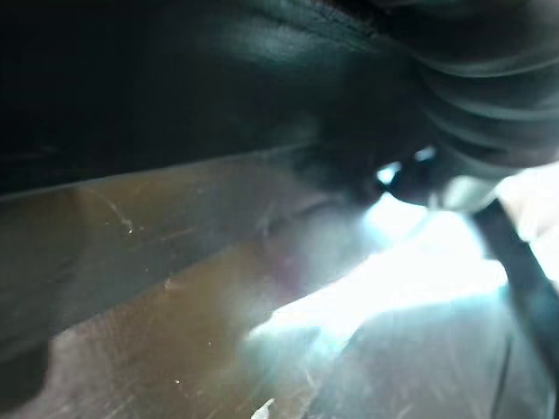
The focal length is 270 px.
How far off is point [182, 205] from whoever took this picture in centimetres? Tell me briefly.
6.7 centimetres, roughly.
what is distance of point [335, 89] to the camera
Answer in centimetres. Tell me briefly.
About 7.3 centimetres from the camera.
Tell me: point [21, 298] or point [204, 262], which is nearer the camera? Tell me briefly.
Point [21, 298].
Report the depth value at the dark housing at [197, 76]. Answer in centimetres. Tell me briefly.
It's about 5.5 centimetres away.
